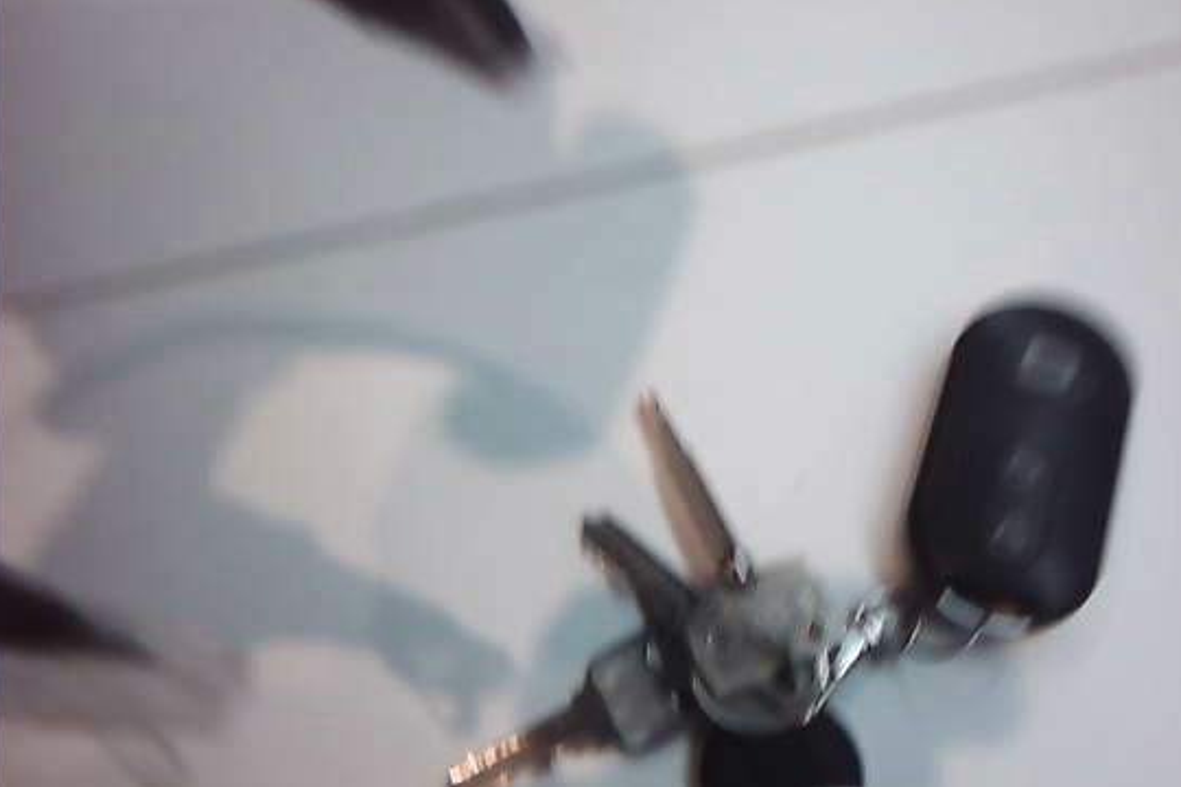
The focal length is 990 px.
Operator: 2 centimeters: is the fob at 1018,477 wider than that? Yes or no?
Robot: Yes
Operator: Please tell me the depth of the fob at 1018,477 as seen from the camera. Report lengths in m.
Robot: I'd say 0.178 meters.
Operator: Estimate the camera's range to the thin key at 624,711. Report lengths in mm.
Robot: Around 177 millimeters.
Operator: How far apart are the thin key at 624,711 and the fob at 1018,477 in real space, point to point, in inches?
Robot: 3.2 inches or so.
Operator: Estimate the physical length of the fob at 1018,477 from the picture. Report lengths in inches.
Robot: It comes to about 2.5 inches.
